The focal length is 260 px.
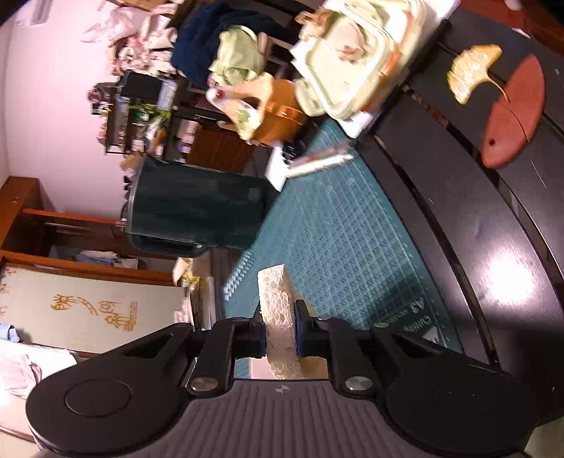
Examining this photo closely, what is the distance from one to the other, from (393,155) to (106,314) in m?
2.053

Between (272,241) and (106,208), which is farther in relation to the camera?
(106,208)

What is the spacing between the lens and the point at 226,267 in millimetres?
603

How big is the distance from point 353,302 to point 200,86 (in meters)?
1.308

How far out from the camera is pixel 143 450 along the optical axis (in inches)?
1.25

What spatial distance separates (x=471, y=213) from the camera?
142 mm

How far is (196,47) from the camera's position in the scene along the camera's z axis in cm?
90.2

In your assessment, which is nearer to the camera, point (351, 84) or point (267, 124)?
point (351, 84)

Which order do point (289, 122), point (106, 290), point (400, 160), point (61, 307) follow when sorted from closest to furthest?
1. point (400, 160)
2. point (289, 122)
3. point (61, 307)
4. point (106, 290)

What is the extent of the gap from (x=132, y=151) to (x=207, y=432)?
8.056 feet

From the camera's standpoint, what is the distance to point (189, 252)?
0.527 metres

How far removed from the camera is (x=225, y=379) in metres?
0.057

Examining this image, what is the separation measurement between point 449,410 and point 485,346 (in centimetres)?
12.4

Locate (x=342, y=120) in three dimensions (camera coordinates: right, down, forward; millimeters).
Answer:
(68, -146, 275)

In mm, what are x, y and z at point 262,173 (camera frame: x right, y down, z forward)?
(-39, -137, 475)

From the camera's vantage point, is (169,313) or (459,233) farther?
(169,313)

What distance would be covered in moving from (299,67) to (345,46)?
0.165 m

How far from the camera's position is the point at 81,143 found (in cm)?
170.5

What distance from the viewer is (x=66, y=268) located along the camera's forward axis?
155.8cm

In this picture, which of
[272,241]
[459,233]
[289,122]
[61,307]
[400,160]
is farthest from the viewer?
[61,307]

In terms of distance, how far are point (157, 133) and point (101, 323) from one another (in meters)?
1.458

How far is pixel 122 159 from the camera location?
1954 millimetres

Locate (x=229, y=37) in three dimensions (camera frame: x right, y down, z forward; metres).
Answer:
(-0.234, -0.901, 0.848)
